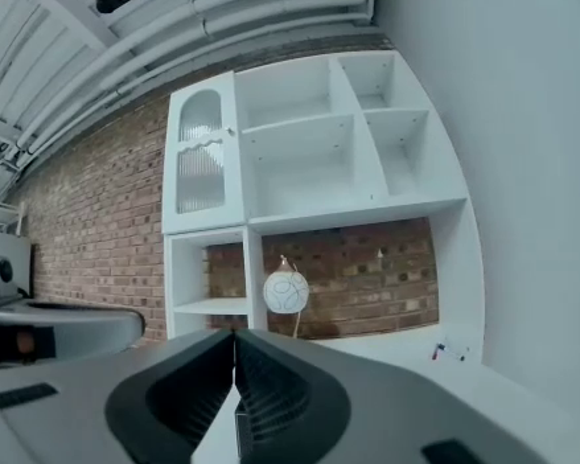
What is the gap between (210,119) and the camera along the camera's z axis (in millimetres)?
636

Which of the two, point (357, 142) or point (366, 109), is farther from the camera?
point (366, 109)

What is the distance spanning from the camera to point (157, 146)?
3.315 feet

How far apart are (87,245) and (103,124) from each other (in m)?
1.104

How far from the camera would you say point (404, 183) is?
812mm

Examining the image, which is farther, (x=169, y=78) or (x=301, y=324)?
(x=169, y=78)

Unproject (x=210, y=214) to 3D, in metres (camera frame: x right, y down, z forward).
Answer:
(-0.239, -0.053, 0.570)

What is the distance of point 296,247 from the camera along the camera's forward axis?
863 mm

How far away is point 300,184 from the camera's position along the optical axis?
838 mm

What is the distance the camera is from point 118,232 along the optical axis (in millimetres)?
938

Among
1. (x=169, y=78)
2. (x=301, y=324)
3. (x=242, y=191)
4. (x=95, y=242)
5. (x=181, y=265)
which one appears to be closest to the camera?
(x=242, y=191)

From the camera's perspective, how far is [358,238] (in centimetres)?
85.3

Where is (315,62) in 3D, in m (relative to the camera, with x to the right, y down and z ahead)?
(0.139, -0.679, 0.684)

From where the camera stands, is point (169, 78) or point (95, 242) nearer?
point (95, 242)

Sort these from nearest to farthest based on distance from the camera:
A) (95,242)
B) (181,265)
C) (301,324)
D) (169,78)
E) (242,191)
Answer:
(242,191) → (181,265) → (301,324) → (95,242) → (169,78)

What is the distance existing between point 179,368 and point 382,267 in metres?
0.888

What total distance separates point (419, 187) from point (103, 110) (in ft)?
7.800

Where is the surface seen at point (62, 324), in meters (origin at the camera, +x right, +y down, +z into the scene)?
(-0.124, 0.056, 0.060)

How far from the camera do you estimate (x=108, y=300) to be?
870mm

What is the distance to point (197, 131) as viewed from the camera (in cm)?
63.3

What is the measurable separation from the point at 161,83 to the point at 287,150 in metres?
1.305

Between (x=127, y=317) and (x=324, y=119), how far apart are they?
72.3 cm

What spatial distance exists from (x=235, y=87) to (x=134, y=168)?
88.5 centimetres
